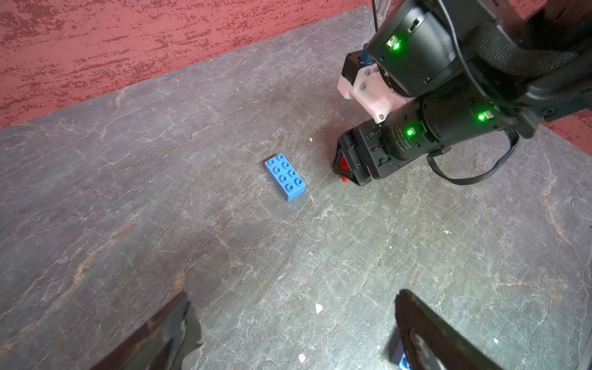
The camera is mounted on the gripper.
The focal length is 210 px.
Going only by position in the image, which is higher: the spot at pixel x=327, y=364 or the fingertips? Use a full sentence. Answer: In the image, the fingertips appear higher than the spot at pixel x=327, y=364.
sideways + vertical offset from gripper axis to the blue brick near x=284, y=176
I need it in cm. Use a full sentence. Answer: It's 1.3 cm to the left and 4.0 cm down in the gripper's frame.
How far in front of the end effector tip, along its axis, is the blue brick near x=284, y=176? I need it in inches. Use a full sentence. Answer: Measured along the approach axis, the fingertips are short of the blue brick near x=284, y=176 by 8.3 in.
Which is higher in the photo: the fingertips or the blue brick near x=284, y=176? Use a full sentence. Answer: The blue brick near x=284, y=176 is higher in the photo.
